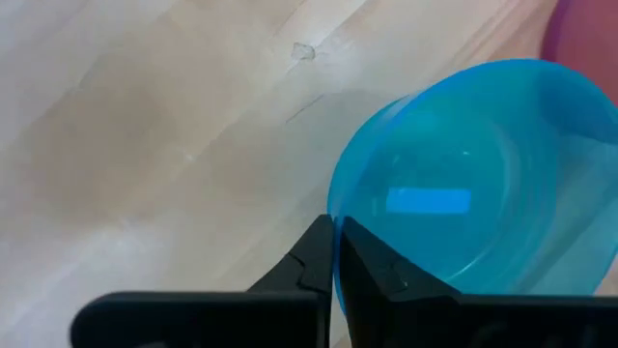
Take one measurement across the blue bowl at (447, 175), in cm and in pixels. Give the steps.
Actual span ≈ 10.6 cm
Opposite edges: (354, 136), (556, 190)
Span in the image = sqrt((556 - 354)^2 + (190 - 136)^2) = 209 px
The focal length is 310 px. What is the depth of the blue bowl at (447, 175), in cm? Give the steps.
Depth = focal length * actual span / span in the image = 310 * 10.6 / 209 = 15.7 cm
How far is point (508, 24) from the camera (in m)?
0.163
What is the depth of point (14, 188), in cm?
10.8
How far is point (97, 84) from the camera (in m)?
0.110
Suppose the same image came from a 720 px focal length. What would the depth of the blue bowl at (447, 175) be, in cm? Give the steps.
Depth = focal length * actual span / span in the image = 720 * 10.6 / 209 = 36.5 cm
